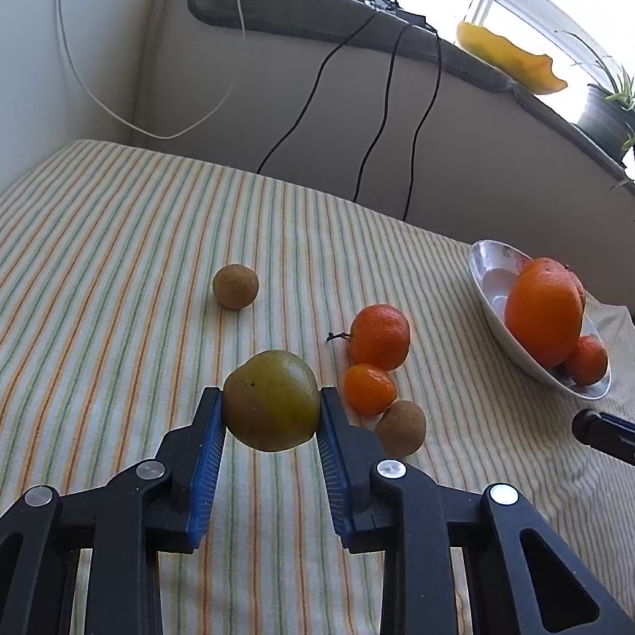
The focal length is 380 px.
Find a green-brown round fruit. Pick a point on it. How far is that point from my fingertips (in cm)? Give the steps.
Where the fingertips would meet: pixel (269, 399), depth ≈ 13.1 cm
Green-brown round fruit: pixel (272, 392), depth ≈ 10.4 cm
Ahead = object depth - fingertip depth = 10.4 - 13.1 = -2.7 cm
Right of the fingertips ≈ 0.1 cm
Down from the fingertips ≈ -0.9 cm
Distance = √(ahead² + right² + down²) = √((-2.7)² + 0.1² + (-0.9)²) = 2.8 cm
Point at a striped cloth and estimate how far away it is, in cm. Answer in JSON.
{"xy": [68, 332], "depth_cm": 16.4}
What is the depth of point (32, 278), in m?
0.18
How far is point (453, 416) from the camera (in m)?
0.19
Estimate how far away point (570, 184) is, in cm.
44.6
